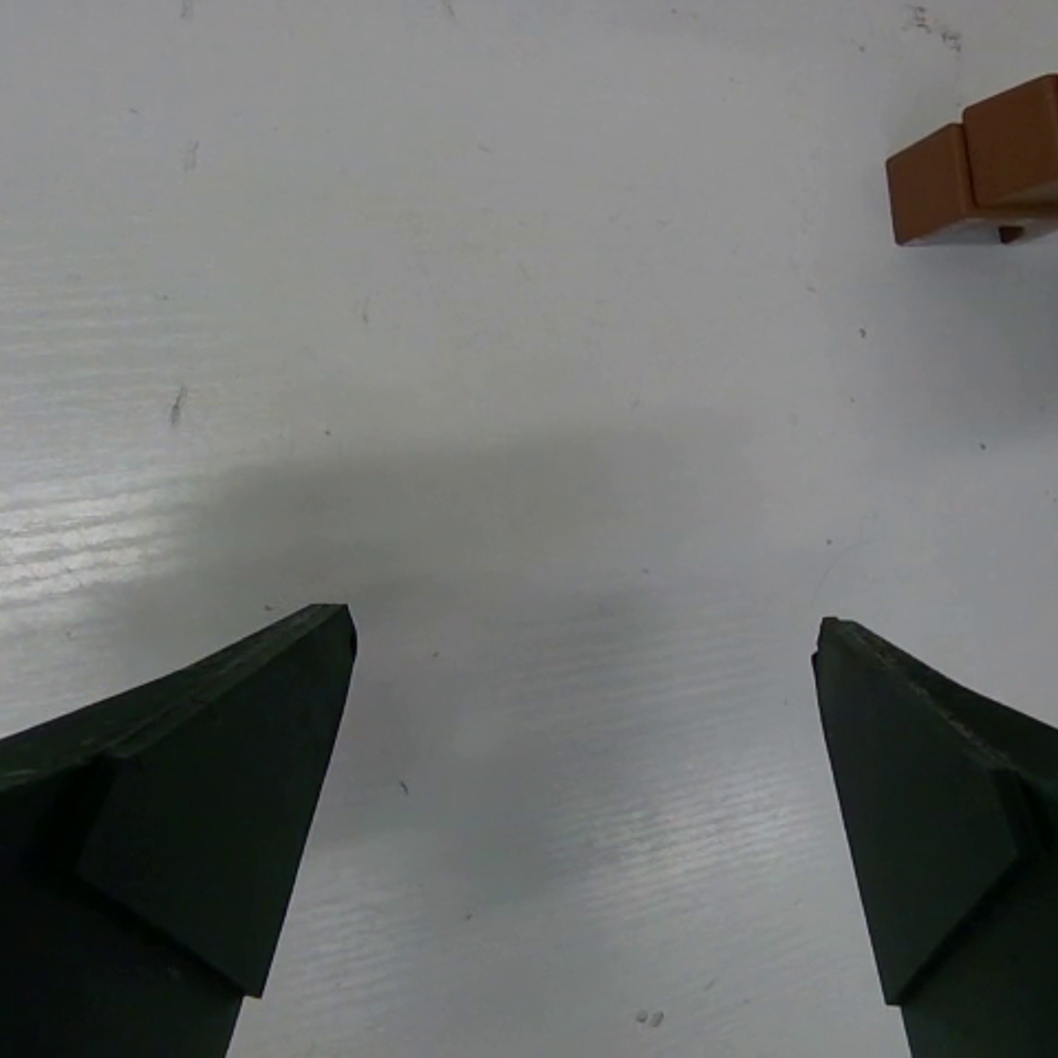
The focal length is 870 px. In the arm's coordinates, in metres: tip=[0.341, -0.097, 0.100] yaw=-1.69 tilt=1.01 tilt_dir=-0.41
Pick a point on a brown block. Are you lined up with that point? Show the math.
Brown block: pixel (1017, 131)
Going straight down, the gripper lands at: (455, 619)
Gap right in the image ≈ 0.152 m
Gap up in the image ≈ 0.143 m
Image right, in the arm's axes = (cos(yaw), sin(yaw)) = (cos(-1.69), sin(-1.69)) = (-0.119, -0.993)
Image up, in the arm's axes = (-sin(yaw), cos(yaw)) = (0.993, -0.119)
Move = gap right × image right + gap up × image up = 0.152 × (-0.119, -0.993) + 0.143 × (0.993, -0.119) = (0.124, -0.168) m
New position = tip + move = (0.341, -0.097) + (0.124, -0.168) = (0.465, -0.265) m
Distance to move = √(0.124² + (-0.168)²) = 0.209 m
Lined up (within 0.02 m)? 0.209 ≥ 0.02, so no
